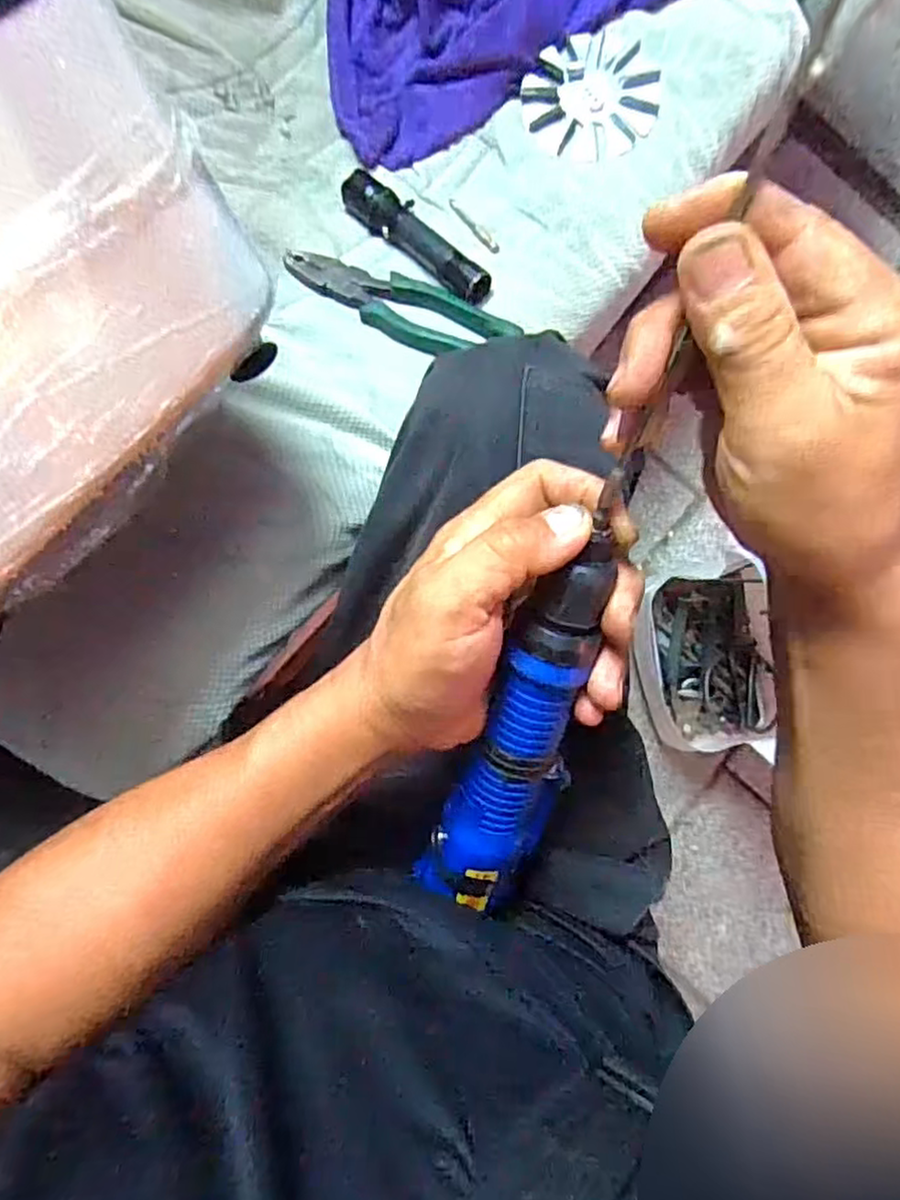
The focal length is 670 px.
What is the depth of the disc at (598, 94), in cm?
54.7
